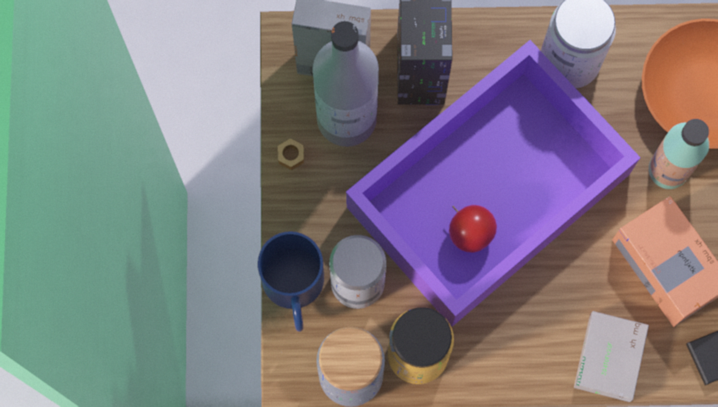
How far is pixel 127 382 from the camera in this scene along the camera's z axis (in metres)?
2.10

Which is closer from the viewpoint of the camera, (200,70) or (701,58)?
(701,58)

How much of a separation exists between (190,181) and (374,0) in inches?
19.96

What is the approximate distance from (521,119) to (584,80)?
0.09 meters

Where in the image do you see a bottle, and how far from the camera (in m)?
[345, 87], 1.769 m

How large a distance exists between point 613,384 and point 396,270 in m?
0.30

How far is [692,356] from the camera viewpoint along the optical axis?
74.56 inches

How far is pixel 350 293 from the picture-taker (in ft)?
5.98

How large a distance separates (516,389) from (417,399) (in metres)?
0.12

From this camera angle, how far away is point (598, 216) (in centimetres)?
194.3

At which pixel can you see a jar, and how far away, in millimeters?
[420, 345], 1770 millimeters

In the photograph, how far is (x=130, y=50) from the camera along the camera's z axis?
3.00 meters

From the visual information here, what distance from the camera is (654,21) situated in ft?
6.59

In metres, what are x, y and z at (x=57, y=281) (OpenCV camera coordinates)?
(-0.315, 0.081, 1.622)

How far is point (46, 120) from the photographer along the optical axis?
5.180 ft

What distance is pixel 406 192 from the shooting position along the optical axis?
1948 millimetres

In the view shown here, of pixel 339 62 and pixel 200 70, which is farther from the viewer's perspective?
pixel 200 70

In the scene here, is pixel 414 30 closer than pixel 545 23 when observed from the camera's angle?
Yes

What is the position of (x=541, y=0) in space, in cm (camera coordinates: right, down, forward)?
(35.6, -39.6, 302.3)
